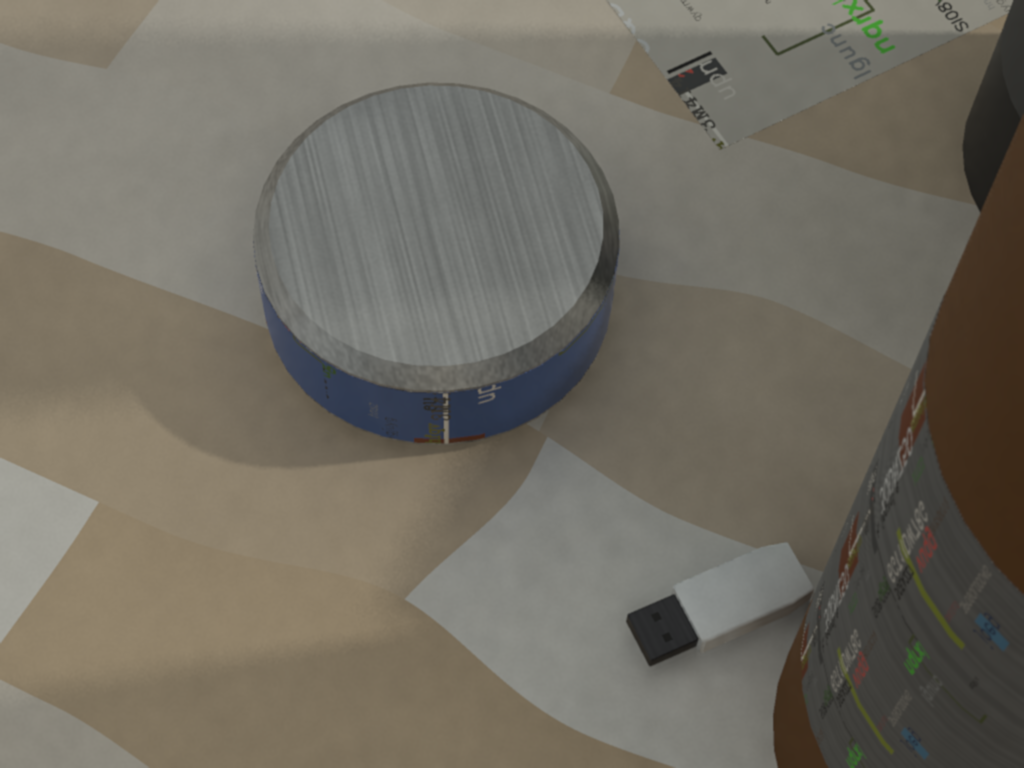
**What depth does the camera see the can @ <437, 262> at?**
about 16.7 in

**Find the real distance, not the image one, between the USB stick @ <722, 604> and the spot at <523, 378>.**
about 2.6 in

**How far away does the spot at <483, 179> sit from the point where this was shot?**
about 17.1 in

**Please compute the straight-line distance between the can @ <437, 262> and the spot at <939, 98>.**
about 6.1 in

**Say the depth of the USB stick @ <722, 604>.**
about 16.3 in

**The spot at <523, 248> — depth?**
about 16.8 in

